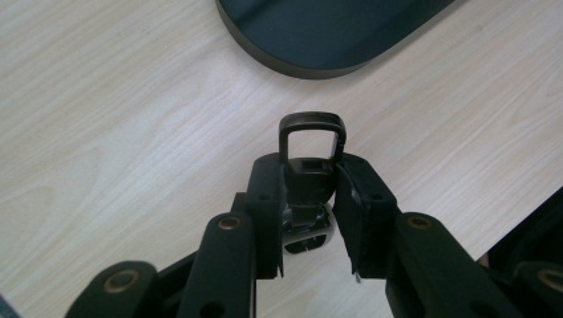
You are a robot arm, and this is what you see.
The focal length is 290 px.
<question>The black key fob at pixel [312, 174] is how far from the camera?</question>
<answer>Approx. 4.2 inches.</answer>
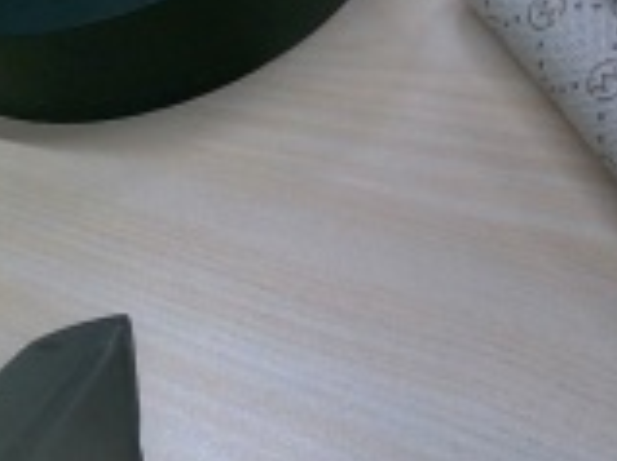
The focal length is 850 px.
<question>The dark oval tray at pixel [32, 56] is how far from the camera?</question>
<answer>Approx. 8.2 inches.</answer>
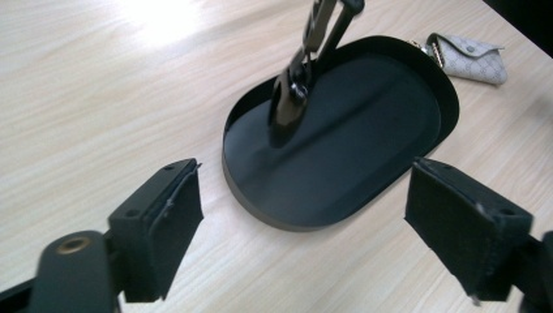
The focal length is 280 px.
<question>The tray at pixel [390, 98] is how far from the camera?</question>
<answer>Approx. 13.6 inches.</answer>
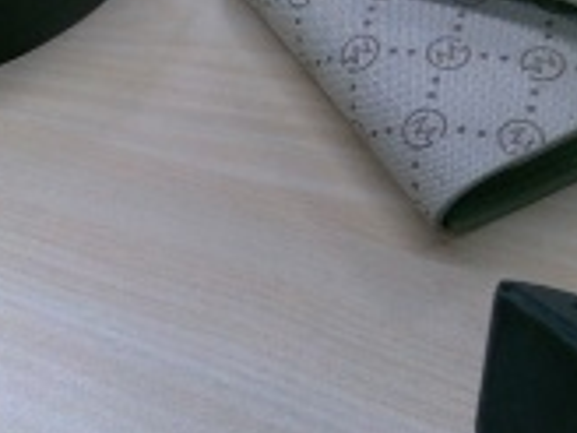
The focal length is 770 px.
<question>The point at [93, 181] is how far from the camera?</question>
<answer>Approx. 7.1 inches.</answer>
